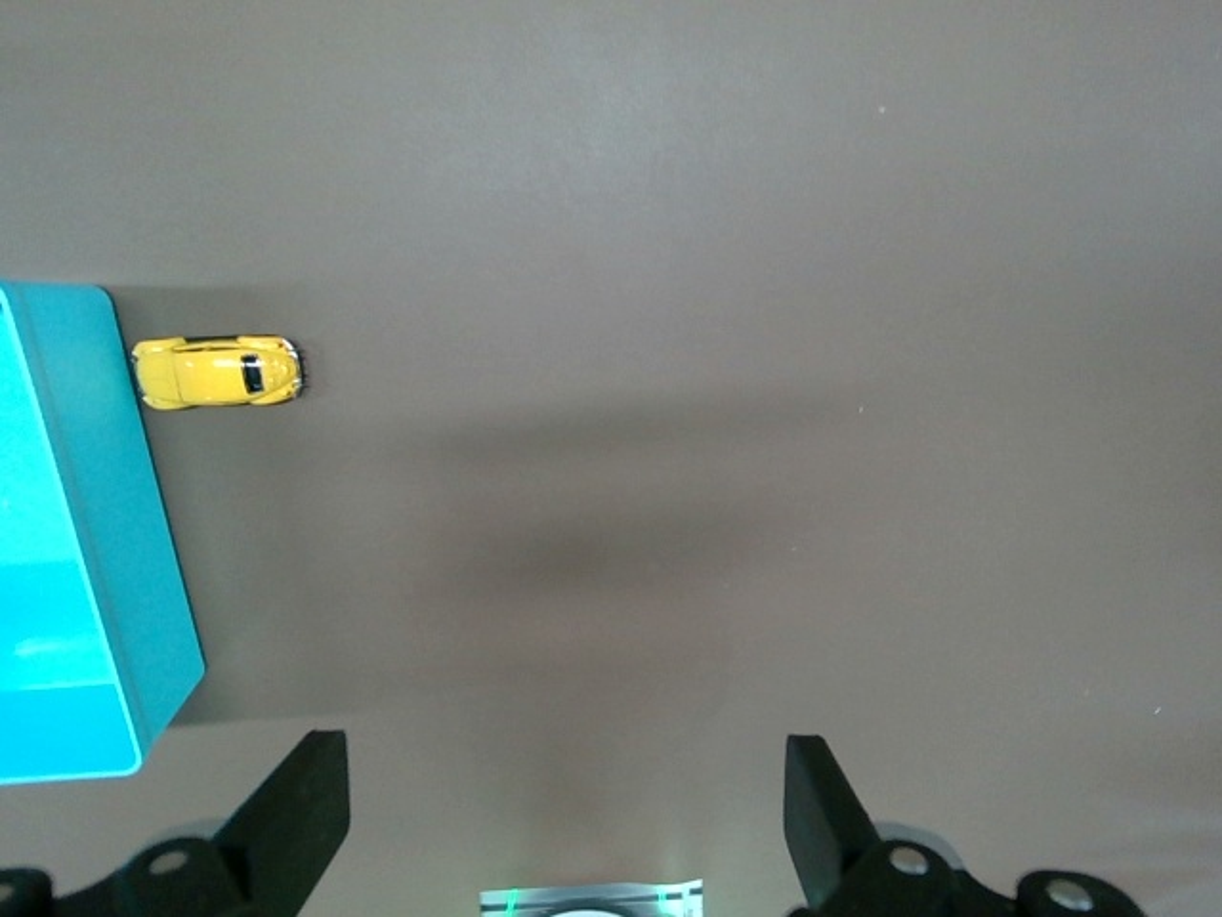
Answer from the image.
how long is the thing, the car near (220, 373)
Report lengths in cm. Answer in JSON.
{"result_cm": 11.1}

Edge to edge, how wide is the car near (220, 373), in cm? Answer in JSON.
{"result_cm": 4.4}

